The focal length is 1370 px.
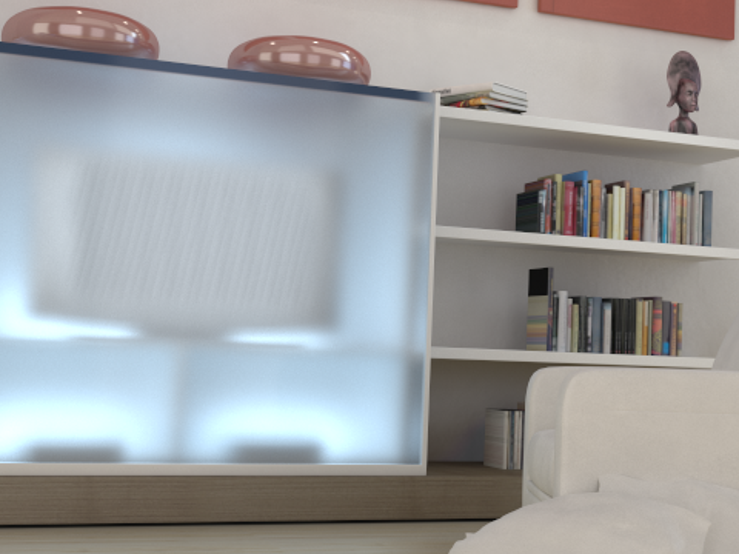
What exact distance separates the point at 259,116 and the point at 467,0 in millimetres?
1422

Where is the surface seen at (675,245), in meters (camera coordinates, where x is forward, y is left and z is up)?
(5.57, -1.26, 0.13)

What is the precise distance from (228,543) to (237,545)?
0.04 m

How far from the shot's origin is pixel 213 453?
15.3 ft

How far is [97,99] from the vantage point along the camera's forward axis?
4591 millimetres

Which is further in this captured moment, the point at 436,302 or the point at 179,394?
the point at 436,302

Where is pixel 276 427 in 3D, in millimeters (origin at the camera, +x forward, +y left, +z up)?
(4742, 318, -517)

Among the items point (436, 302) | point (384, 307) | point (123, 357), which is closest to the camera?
point (123, 357)

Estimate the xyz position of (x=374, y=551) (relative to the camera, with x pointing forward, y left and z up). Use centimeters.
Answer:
(411, -2, -82)

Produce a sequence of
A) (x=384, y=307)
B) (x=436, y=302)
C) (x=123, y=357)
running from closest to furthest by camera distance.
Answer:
1. (x=123, y=357)
2. (x=384, y=307)
3. (x=436, y=302)

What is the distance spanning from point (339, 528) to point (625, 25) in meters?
2.74

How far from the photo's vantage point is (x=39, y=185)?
4.51 m

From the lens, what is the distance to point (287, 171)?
4.80 m

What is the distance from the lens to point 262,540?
428cm

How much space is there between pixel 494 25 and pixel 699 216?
3.93 ft

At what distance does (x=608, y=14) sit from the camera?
599 cm

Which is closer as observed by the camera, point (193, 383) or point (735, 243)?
point (193, 383)

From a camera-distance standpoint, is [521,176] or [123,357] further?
[521,176]

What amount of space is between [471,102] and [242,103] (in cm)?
106

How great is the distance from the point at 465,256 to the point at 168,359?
1.60m

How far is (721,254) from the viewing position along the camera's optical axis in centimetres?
564

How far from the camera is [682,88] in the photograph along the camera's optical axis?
5.81 m

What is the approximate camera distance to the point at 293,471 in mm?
4755
